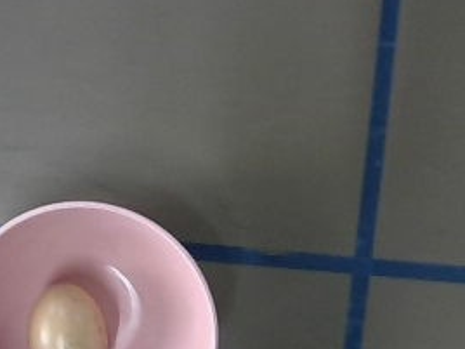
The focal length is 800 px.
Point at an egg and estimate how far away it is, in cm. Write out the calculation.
Pixel: (68, 337)
Edges: (28, 338), (106, 338)
Span in pixels = 106 - 28 = 78 px
Actual span ~ 4.5 cm
Depth = focal length * actual span / span in pixels = 800 * 4.5 / 78 = 46.2 cm
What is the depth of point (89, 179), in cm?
45.7
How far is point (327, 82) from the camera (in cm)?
44.5
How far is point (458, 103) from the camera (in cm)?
44.4
